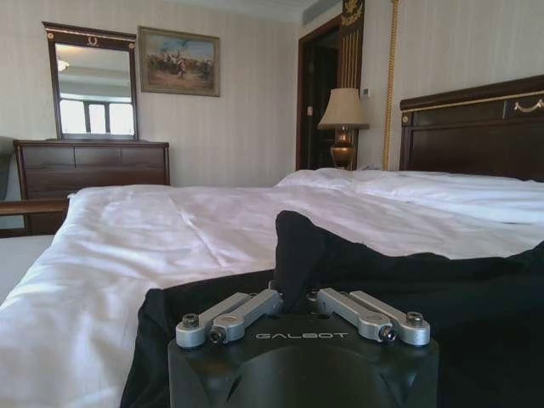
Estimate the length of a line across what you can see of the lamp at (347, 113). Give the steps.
Real span ~ 55.9 cm
Edge pixels: (332, 155), (357, 90)
Span in pixels = sqrt((357 - 332)**2 + (155 - 90)**2) = 70 px
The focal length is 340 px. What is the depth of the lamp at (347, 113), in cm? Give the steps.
Distance from the camera = focal length * real span / span in pixels = 340 * 55.9 / 70 = 271.5 cm
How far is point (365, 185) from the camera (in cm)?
142.5
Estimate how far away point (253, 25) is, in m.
3.665
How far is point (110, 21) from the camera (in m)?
3.100
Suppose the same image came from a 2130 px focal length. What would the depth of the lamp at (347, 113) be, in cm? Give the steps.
Distance from the camera = focal length * real span / span in pixels = 2130 * 55.9 / 70 = 1701.0 cm
